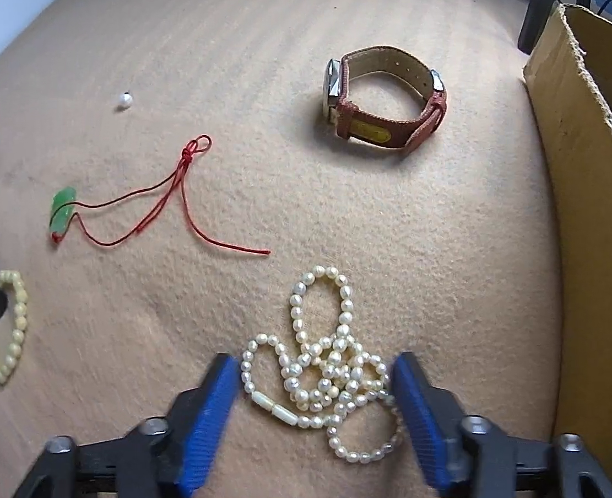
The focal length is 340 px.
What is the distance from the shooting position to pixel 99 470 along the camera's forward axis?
0.189ft

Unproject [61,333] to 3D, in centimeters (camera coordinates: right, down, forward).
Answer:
(-11.5, 3.7, 12.5)

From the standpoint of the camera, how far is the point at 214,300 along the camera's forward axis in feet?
0.41

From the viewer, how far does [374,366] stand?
0.368 feet

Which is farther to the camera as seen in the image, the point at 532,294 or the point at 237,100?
the point at 237,100

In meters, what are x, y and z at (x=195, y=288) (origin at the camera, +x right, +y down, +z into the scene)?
(-0.043, 0.015, 0.127)

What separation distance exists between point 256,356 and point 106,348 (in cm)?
6.7

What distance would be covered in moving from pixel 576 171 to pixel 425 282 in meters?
0.08

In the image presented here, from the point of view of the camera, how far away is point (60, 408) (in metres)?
0.11

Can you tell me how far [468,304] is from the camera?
117mm

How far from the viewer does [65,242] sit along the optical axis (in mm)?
142

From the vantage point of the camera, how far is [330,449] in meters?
0.10

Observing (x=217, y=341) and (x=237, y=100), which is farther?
(x=237, y=100)

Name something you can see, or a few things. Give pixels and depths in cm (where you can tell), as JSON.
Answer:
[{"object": "tangled white pearl necklace", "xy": [328, 364]}, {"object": "cardboard box", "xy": [597, 236], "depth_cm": 8.7}]

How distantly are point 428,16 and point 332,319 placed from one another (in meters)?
0.22

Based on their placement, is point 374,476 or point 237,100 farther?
point 237,100

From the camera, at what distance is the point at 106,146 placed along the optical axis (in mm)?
161

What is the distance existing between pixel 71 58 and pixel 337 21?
228 mm
